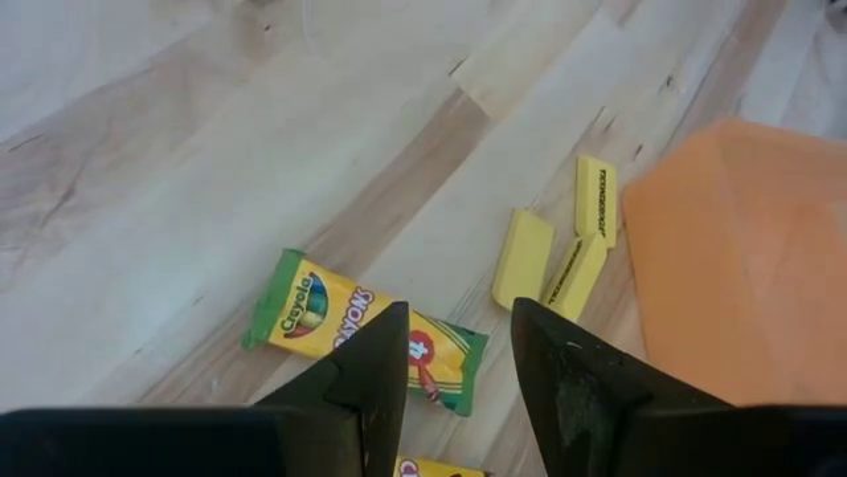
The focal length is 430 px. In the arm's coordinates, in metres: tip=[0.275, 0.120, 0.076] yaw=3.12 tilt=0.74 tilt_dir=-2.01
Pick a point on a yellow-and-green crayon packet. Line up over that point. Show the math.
Yellow-and-green crayon packet: at (315, 306)
Going straight down, the gripper lands at: (380, 345)
Offset right in the image ≈ -0.031 m
Offset up in the image ≈ 0.012 m
Image right, in the arm's axes = (cos(yaw), sin(yaw)) = (cos(3.12), sin(3.12)) = (-1.000, 0.022)
Image up, in the arm's axes = (-sin(yaw), cos(yaw)) = (-0.022, -1.000)
Move = offset right × image right + offset up × image up = -0.031 × (-1.000, 0.022) + 0.012 × (-0.022, -1.000) = (0.031, -0.013) m
Goal = tip + move = (0.275, 0.120) + (0.031, -0.013) = (0.306, 0.107) m
Length of the move = √(0.031² + (-0.013)²) = 0.034 m
Lined up to begin with (within 0.02 m)? 0.034 ≥ 0.02, so no
